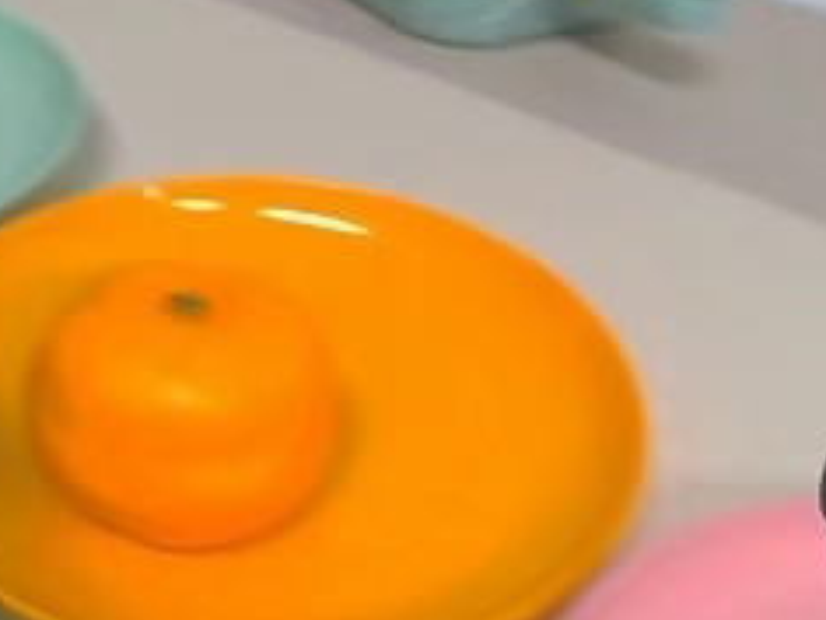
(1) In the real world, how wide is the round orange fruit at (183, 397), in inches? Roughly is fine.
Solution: 3 inches.
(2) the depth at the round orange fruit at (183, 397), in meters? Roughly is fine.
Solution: 0.30 meters.
